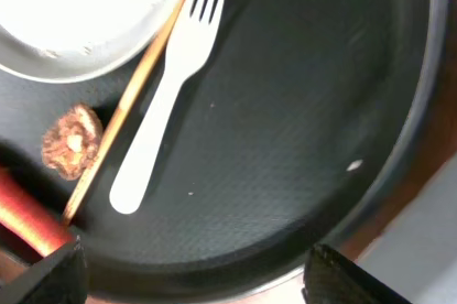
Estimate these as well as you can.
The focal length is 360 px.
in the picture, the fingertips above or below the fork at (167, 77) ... below
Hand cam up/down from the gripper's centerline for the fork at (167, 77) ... up
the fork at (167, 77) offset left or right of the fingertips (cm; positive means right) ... -1.8
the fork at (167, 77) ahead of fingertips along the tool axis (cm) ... 13.8
